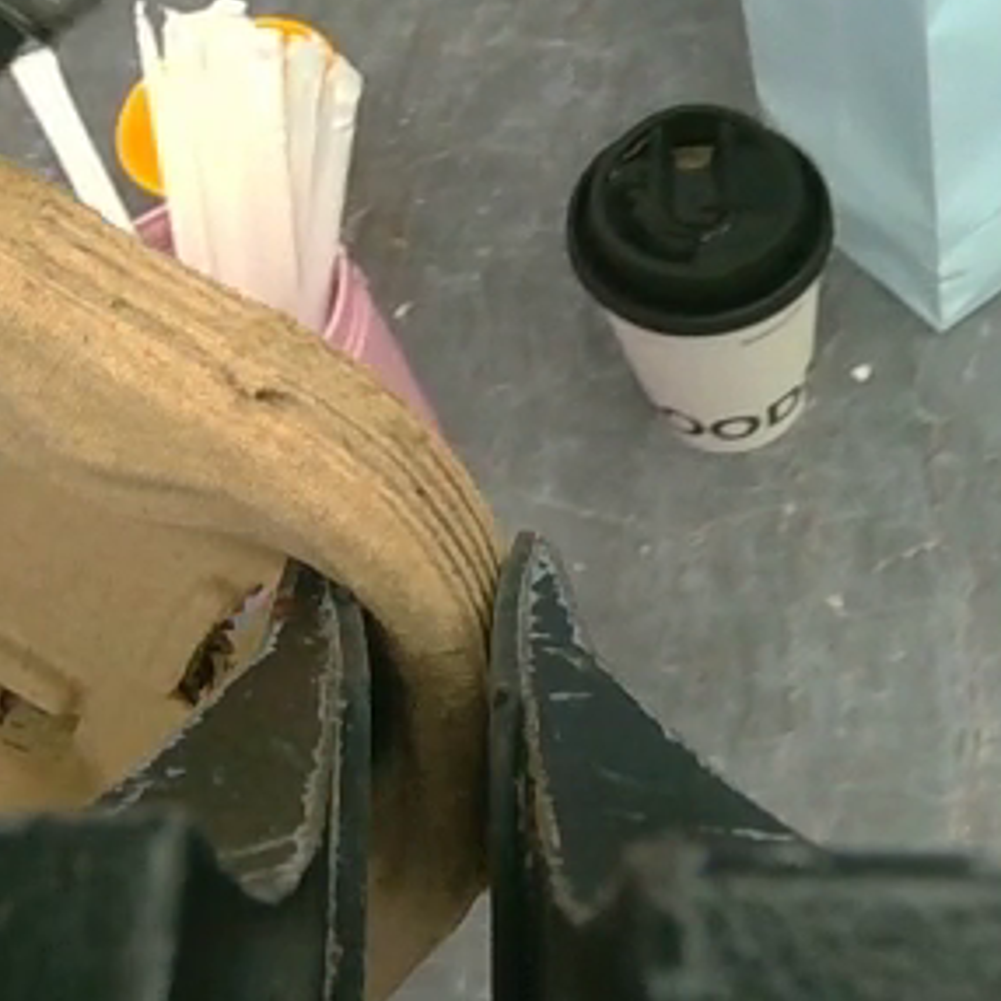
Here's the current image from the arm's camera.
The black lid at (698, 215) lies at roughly 46 centimeters from the camera.
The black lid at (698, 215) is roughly 8 centimeters across.
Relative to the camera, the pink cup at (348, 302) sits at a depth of 44 centimeters.
